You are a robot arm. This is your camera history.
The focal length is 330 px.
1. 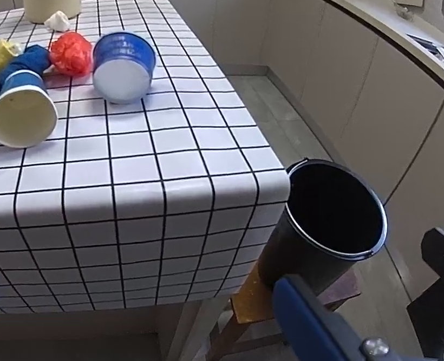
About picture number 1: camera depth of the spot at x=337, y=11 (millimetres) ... 1500
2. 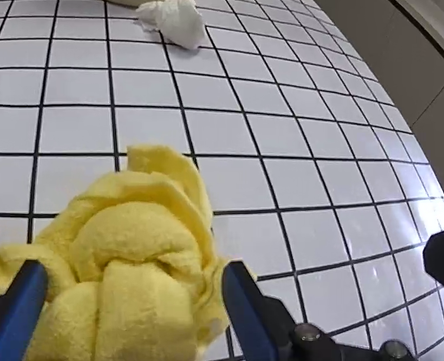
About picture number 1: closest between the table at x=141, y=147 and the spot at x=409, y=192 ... table at x=141, y=147
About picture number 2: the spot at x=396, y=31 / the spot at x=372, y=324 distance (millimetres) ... 1565
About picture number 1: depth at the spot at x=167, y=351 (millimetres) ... 832
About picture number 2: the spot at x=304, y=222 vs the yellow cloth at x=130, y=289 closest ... yellow cloth at x=130, y=289
